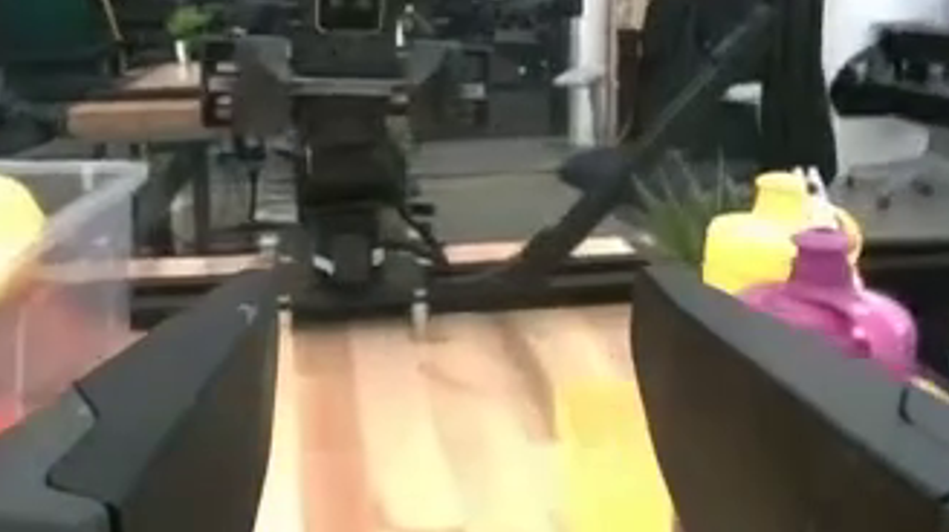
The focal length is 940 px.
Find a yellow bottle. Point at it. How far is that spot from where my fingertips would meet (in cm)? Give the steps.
Where the fingertips would meet: at (471, 310), depth ≈ 11.0 cm
Yellow bottle: at (747, 255), depth ≈ 32.2 cm
Ahead = object depth - fingertip depth = 32.2 - 11.0 = 21.2 cm
Right of the fingertips ≈ 11.5 cm
Down from the fingertips ≈ 1.9 cm
Straight-line distance = √(ahead² + right² + down²) = √(21.2² + 11.5² + 1.9²) = 24.2 cm
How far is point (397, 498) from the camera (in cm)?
49.1
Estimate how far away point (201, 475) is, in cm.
7.3
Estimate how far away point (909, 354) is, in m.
0.24
